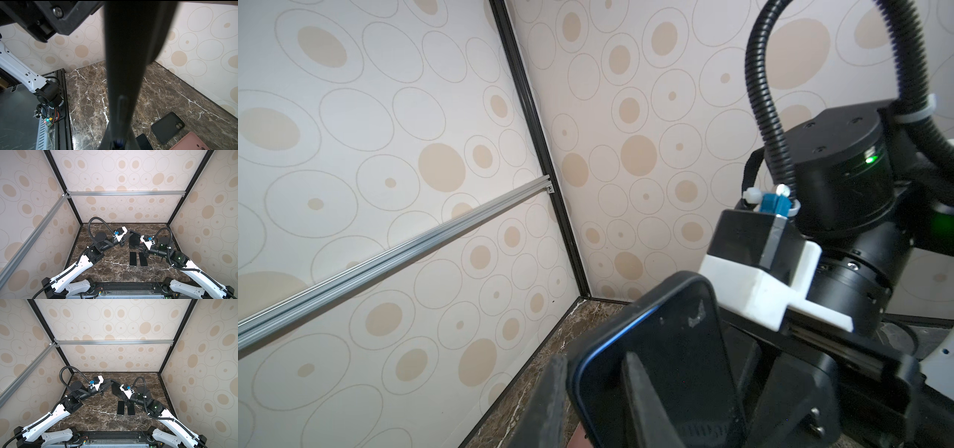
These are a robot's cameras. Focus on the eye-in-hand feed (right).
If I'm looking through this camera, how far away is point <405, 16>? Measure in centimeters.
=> Roughly 53.7 cm.
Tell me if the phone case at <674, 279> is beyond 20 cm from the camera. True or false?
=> False.
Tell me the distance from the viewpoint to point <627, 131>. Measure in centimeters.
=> Roughly 68.5 cm.
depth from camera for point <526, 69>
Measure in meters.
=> Roughly 0.774 m.
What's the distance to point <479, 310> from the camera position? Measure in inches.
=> Roughly 25.8 in.
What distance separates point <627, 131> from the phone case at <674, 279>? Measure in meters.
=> Roughly 0.634 m.
